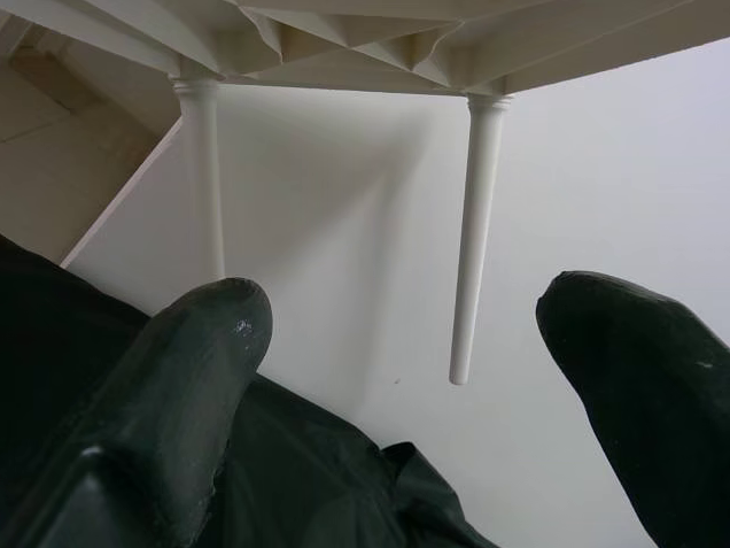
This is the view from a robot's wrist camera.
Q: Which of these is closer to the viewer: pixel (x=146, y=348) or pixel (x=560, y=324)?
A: Pixel (x=146, y=348).
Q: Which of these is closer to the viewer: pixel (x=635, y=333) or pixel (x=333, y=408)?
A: Pixel (x=635, y=333).
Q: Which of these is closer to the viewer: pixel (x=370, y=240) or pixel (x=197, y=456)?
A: Pixel (x=197, y=456).
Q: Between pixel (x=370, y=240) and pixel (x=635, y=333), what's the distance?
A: 37.1 cm.
